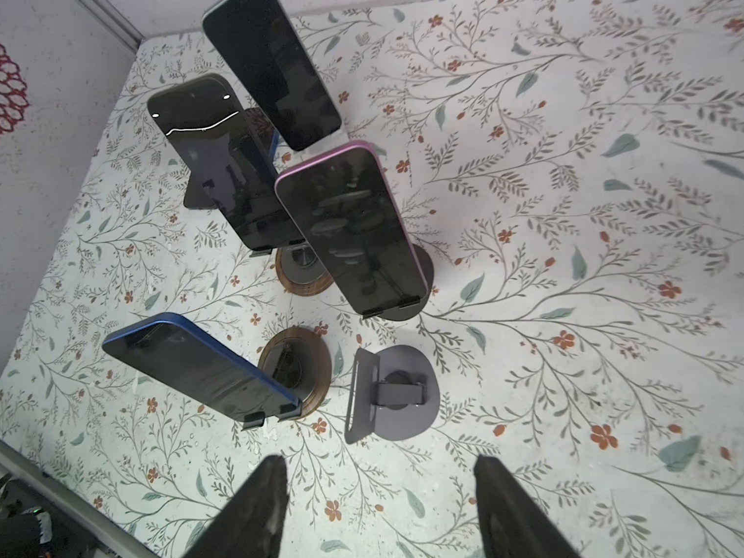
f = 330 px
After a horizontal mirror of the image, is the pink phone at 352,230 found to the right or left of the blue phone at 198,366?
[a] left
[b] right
a

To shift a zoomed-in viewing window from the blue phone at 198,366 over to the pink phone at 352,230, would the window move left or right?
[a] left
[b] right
b

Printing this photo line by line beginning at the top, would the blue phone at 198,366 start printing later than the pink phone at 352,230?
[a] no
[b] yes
b

